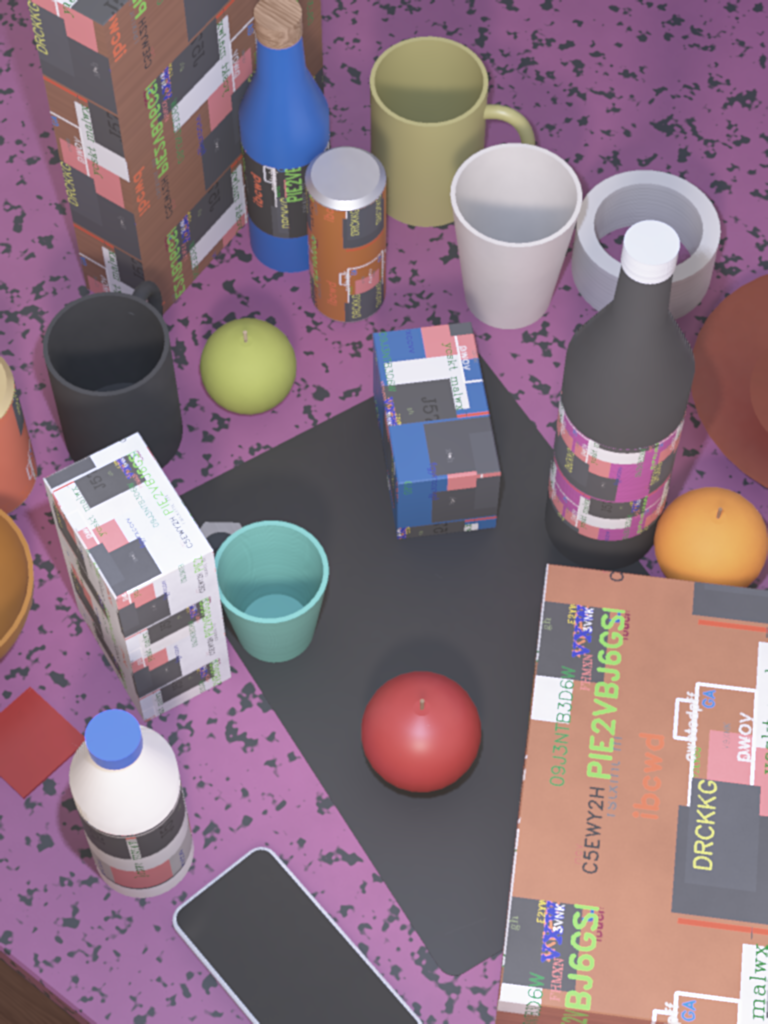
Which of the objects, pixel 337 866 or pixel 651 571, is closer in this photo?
pixel 337 866

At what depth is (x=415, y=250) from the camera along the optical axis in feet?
4.959

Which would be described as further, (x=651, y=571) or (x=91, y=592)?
(x=651, y=571)

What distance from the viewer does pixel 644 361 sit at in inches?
47.08

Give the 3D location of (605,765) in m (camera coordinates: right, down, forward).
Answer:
(0.132, 0.151, 1.253)

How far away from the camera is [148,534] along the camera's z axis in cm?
120.1

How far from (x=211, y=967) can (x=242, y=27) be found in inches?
23.43

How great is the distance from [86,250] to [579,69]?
16.26 inches

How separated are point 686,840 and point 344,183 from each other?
475 mm

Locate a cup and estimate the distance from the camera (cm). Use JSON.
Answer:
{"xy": [513, 212], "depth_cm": 146.5}

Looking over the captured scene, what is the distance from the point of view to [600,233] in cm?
151.0

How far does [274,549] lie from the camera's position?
132.8 centimetres

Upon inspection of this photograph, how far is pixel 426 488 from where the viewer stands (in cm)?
133.8

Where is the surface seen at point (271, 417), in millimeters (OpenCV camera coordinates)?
(-77, -65, 1440)

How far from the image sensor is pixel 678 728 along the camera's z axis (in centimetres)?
126.5

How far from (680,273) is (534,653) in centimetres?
29.0

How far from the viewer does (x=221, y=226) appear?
4.889 feet

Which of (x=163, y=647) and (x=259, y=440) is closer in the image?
(x=163, y=647)
